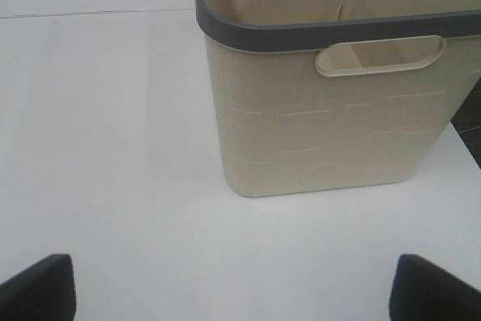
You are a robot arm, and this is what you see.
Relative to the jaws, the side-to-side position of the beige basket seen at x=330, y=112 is 8.1 centimetres to the right.
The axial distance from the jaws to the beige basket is 21.4 centimetres.
